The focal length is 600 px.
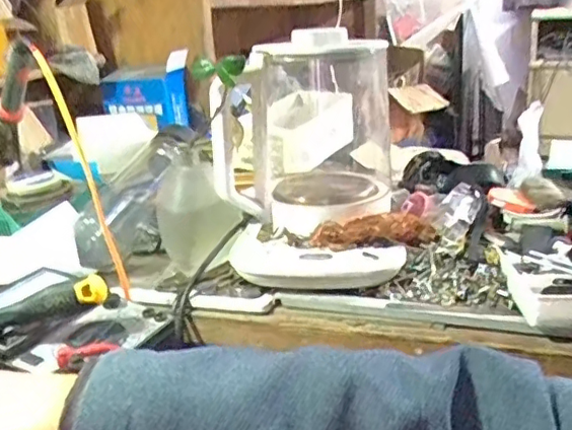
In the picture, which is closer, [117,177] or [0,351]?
[0,351]

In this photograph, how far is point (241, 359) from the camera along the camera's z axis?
0.29 meters

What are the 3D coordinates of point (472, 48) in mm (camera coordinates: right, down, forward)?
(632, -566, 2049)

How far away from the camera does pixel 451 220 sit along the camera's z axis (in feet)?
1.91

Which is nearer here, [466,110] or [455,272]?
[455,272]

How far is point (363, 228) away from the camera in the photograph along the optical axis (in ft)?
1.89

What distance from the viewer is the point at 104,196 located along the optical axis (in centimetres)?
72.4

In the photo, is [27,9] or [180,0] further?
[180,0]

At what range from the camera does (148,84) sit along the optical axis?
102.3 centimetres

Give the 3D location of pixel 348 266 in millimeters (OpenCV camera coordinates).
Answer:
(57, 47, 552)

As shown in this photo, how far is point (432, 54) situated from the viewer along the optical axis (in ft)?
6.91

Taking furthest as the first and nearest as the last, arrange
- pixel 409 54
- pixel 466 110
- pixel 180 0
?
pixel 466 110 → pixel 409 54 → pixel 180 0

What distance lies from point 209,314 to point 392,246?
0.601 feet

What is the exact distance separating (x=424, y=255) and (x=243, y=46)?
1.46m

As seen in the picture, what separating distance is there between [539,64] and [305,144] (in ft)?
6.44

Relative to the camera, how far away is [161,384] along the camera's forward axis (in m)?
0.27

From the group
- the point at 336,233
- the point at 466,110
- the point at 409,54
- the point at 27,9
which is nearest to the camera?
the point at 336,233

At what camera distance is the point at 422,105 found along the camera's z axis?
1846 mm

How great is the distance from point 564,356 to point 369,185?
26.5cm

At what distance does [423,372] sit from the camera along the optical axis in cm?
28.0

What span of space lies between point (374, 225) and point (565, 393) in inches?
12.85

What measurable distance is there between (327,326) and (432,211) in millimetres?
159

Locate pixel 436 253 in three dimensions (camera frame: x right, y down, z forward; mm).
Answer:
(141, 36, 566)
